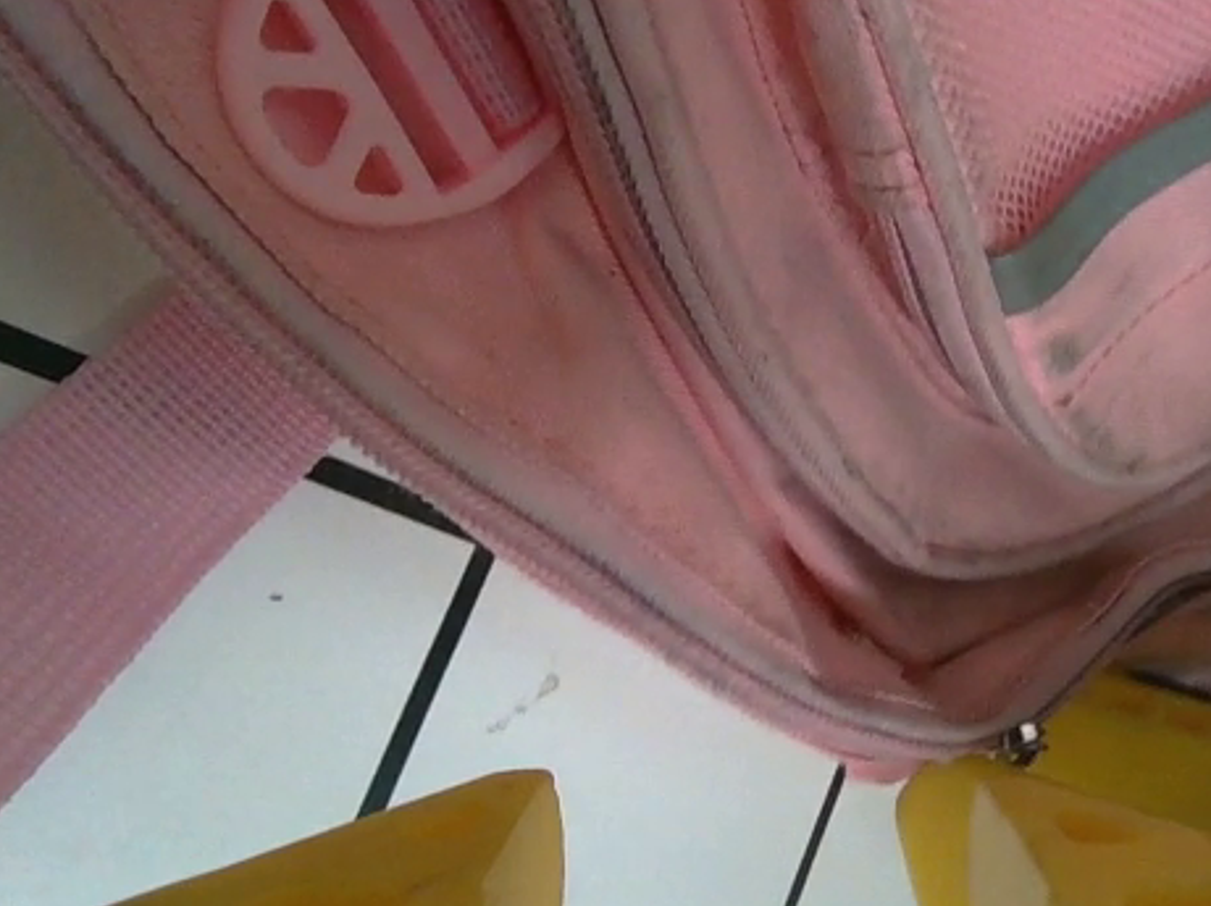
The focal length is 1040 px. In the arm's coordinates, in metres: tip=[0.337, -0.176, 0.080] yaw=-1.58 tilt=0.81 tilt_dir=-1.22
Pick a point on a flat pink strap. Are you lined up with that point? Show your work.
Flat pink strap: pixel (66, 573)
Spot straight below the gripper: (399, 621)
Gap right in the image ≈ -0.038 m
Gap up in the image ≈ 0.015 m
Image right, in the arm's axes = (cos(yaw), sin(yaw)) = (cos(-1.58), sin(-1.58)) = (-0.009, -1.000)
Image up, in the arm's axes = (-sin(yaw), cos(yaw)) = (1.000, -0.009)
Move = gap right × image right + gap up × image up = -0.038 × (-0.009, -1.000) + 0.015 × (1.000, -0.009) = (0.015, 0.038) m
Target = tip + move = (0.337, -0.176) + (0.015, 0.038) = (0.352, -0.138) m
Distance to move = √(0.015² + 0.038²) = 0.041 m
Lined up (within 0.02 m)? 0.041 ≥ 0.02, so no
